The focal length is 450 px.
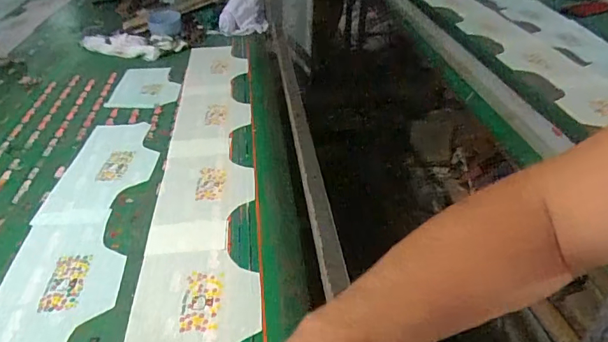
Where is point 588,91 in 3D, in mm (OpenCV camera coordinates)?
(645, -181, 1070)

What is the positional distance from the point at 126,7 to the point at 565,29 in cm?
148.5

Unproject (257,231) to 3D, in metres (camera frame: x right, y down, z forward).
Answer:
(-0.076, 0.099, 0.737)

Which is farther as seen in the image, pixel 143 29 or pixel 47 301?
pixel 143 29

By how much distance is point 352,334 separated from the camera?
0.35m

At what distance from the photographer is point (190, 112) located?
3.294 feet

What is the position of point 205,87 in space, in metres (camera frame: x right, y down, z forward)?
(-0.246, -0.209, 1.112)

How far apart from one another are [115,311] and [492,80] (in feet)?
3.01

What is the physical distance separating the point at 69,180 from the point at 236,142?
12.80 inches

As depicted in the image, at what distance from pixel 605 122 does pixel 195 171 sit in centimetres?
86.4

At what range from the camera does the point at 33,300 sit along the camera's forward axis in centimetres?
59.9

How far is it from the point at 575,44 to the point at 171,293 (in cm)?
131.4

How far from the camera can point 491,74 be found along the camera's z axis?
1097 millimetres

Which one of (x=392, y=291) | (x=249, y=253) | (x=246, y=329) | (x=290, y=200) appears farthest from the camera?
(x=290, y=200)

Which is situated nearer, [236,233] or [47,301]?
[47,301]

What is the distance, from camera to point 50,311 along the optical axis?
585mm

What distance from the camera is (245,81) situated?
1.20 m

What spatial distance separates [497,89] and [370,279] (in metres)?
0.81

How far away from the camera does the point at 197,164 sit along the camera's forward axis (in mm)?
878

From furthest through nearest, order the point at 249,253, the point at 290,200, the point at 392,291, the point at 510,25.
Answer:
the point at 510,25
the point at 290,200
the point at 249,253
the point at 392,291

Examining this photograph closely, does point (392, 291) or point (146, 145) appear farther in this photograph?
point (146, 145)

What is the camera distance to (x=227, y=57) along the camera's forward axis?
133.7 cm

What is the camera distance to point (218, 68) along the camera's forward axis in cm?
128.5
